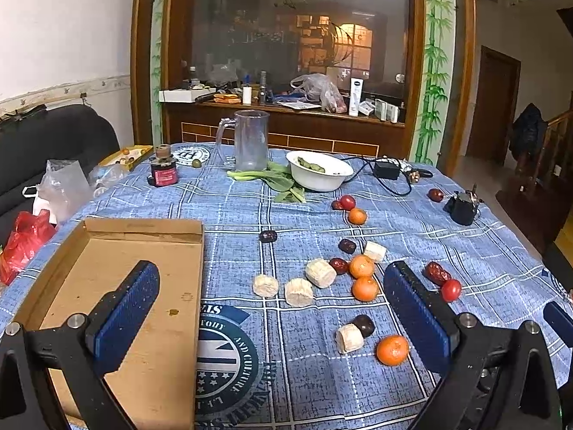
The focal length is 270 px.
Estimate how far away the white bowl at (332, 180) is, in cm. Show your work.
Physical size ≈ 12.0 cm
Edge pixels: (291, 167), (348, 177)
Size in the image = √((348 - 291)² + (177 - 167)²) = 58 px
Distance = focal length × physical size / size in the image = 270 × 12.0 / 58 = 55.9 cm
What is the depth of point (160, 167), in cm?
52.9
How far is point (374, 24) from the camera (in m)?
1.023
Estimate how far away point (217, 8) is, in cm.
118.7
